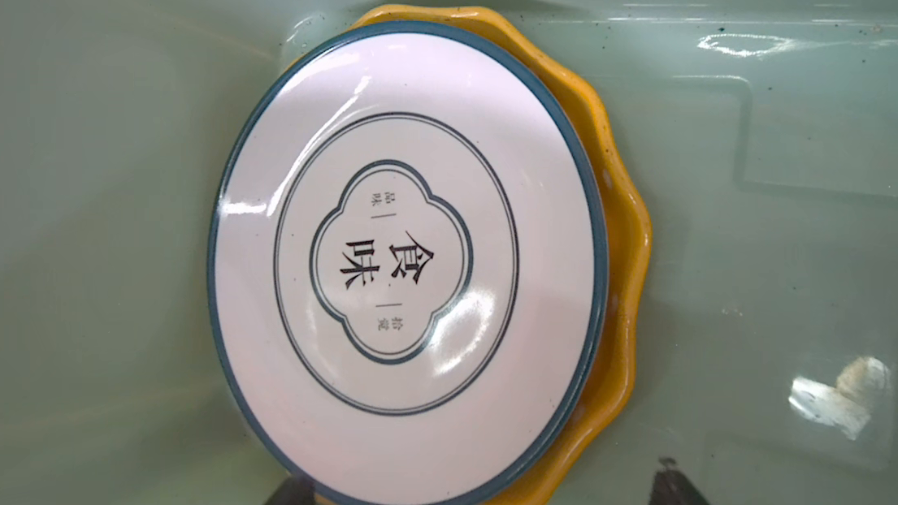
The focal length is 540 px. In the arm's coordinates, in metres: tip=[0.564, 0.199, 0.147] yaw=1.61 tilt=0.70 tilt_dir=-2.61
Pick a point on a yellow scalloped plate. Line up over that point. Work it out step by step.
Yellow scalloped plate: at (610, 385)
Where the gripper would land: (578, 394)
Offset right in the picture ~ 0.010 m
Offset up in the picture ~ 0.003 m
Picture right, in the arm's axes = (cos(yaw), sin(yaw)) = (cos(1.61), sin(1.61)) = (-0.039, 0.999)
Picture up, in the arm's axes = (-sin(yaw), cos(yaw)) = (-0.999, -0.039)
Move = offset right * picture right + offset up * picture up = 0.010 * (-0.039, 0.999) + 0.003 * (-0.999, -0.039) = (-0.003, 0.010) m
Goal = tip + move = (0.564, 0.199) + (-0.003, 0.010) = (0.561, 0.209) m
Distance to move = sqrt((-0.003)**2 + 0.010**2) = 0.010 m
Lined up already (within 0.02 m)? 0.010 < 0.02, so yes
